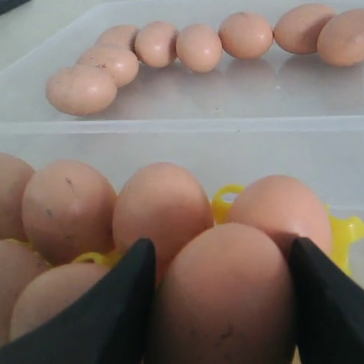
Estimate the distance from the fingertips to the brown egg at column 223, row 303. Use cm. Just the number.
3.0
